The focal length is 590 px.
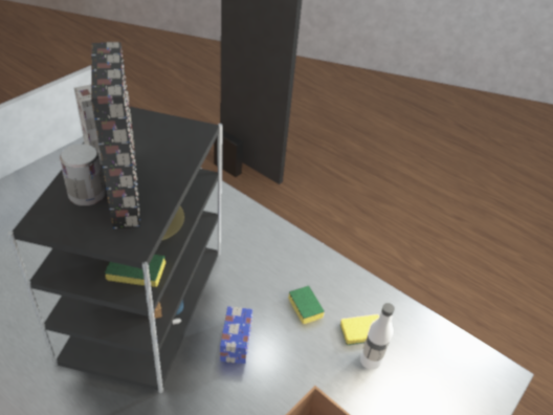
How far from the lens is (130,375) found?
58.24 inches

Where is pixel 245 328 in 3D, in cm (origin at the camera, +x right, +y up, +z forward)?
(-8.0, -31.5, 154.0)

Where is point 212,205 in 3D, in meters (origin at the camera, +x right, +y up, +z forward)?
(-0.212, 0.004, 1.970)

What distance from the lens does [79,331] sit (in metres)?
1.384

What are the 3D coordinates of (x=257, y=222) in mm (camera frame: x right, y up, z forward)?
(-62, -50, 1928)

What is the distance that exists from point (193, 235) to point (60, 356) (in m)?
0.453

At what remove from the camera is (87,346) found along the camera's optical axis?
5.026 ft

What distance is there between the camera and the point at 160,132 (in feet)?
4.760

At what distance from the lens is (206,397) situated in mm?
1468

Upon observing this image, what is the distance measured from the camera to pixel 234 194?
6.624ft

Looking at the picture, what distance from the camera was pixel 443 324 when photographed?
5.520 feet

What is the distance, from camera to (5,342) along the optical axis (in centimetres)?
154.5

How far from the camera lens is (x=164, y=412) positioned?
4.701 feet
